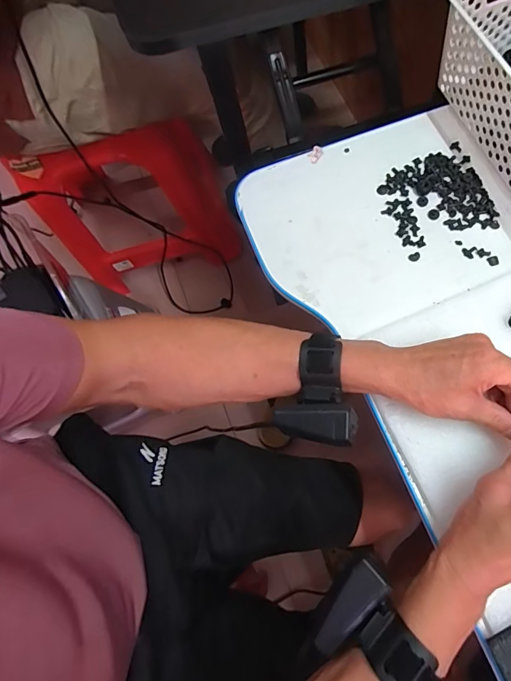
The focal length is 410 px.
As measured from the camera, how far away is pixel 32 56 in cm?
66.3

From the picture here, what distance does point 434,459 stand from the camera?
1.131 ft

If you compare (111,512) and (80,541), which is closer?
(80,541)

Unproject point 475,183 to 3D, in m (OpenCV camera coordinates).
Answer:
(0.262, -0.184, 0.419)

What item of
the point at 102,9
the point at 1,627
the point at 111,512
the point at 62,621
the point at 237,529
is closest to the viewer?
the point at 1,627

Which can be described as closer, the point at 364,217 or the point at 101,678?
the point at 101,678

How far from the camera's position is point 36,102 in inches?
27.56

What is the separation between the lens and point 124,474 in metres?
0.488

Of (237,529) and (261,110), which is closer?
(237,529)

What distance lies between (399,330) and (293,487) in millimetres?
251

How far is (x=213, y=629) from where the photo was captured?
0.496 m

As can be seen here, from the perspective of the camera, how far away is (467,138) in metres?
0.437

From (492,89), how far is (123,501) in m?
0.583

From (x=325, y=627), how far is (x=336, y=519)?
0.214 metres

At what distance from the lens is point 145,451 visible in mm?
522

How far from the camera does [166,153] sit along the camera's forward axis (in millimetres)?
883

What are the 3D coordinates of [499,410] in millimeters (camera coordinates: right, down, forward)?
(213, 60, 312)

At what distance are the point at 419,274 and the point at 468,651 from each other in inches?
35.06

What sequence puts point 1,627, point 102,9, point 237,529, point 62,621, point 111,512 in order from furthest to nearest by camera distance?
point 102,9, point 237,529, point 111,512, point 62,621, point 1,627

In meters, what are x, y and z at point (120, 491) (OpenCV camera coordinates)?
(-0.126, 0.157, 0.485)

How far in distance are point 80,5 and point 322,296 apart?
2.188 feet

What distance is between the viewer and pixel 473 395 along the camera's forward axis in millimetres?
305

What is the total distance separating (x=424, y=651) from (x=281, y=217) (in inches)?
16.07
